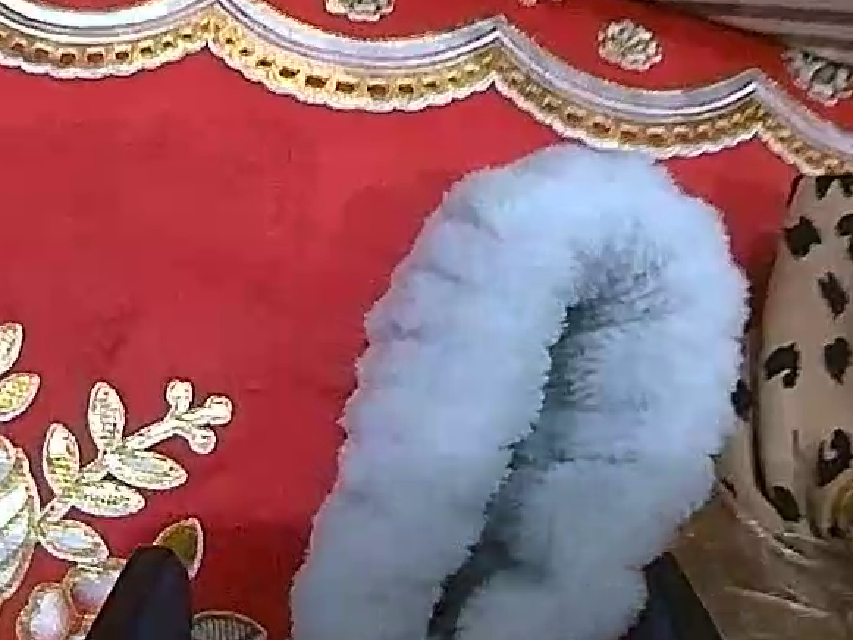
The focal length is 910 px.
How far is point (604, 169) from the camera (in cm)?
10.5
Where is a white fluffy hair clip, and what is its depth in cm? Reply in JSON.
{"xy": [538, 420], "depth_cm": 10.8}
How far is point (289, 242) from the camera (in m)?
0.149
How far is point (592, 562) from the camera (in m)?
0.101
